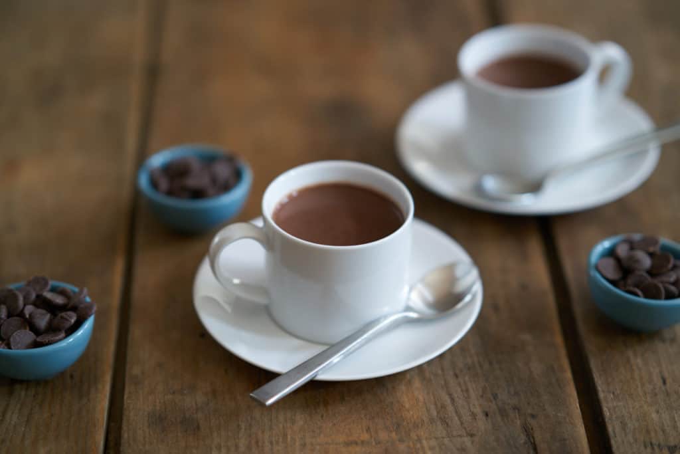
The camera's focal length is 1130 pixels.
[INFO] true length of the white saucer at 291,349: 11.1 cm
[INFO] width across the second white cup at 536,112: 8.8 cm
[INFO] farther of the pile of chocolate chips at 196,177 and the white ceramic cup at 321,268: The pile of chocolate chips
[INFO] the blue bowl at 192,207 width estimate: 5.0 cm
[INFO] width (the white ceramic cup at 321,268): 7.7 cm
